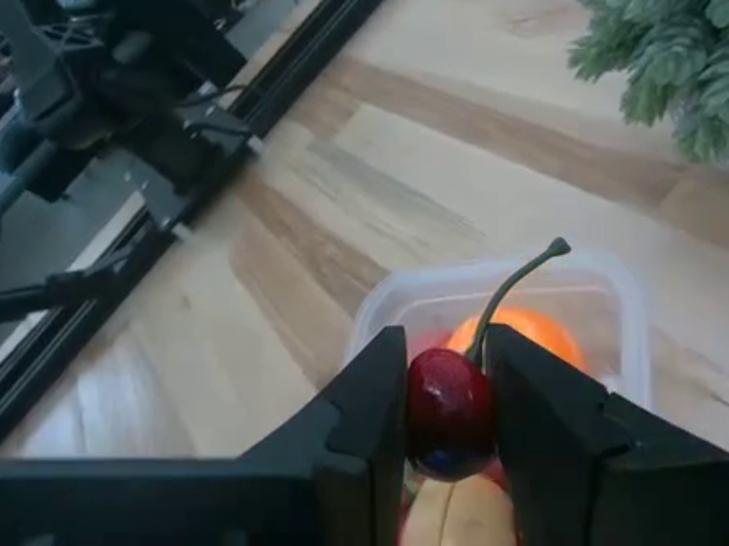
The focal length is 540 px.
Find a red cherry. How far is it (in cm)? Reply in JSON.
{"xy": [450, 448], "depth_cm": 9.1}
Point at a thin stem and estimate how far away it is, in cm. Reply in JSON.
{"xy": [537, 260], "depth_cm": 17.4}
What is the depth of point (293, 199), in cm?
43.1
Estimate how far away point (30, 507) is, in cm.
3.6
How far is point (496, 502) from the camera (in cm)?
17.5
